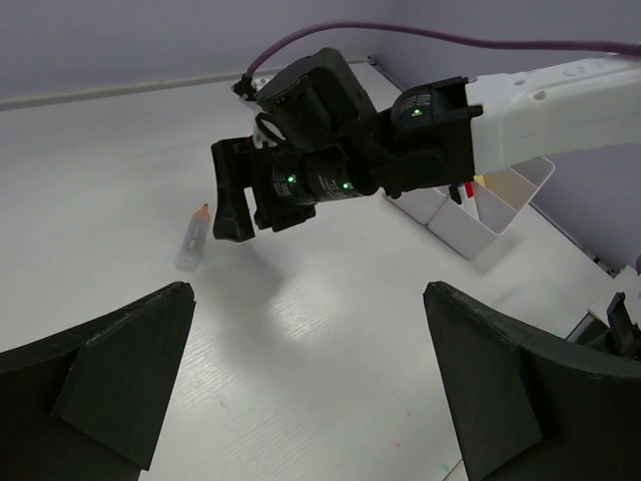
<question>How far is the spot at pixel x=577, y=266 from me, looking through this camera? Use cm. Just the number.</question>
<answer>68.0</answer>
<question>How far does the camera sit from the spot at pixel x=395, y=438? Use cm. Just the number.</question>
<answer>41.3</answer>
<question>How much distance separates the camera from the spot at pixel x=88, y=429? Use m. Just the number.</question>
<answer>0.086</answer>
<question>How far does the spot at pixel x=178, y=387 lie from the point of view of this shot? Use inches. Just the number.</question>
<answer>15.1</answer>
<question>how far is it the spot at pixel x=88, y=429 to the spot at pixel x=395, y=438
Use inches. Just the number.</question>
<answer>15.3</answer>
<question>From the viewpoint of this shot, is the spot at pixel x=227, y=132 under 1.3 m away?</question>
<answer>yep</answer>
